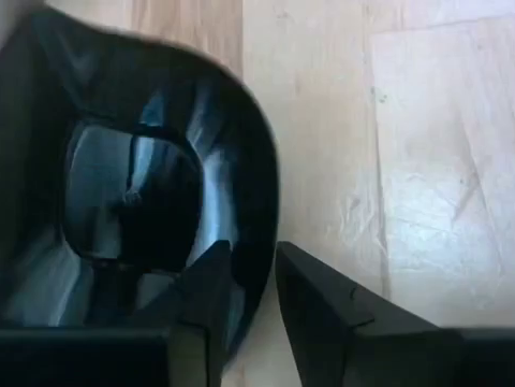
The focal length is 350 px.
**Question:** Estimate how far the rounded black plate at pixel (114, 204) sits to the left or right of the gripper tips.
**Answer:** Left 4.6 centimeters.

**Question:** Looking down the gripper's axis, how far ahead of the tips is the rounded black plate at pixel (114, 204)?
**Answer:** 1.4 centimeters.

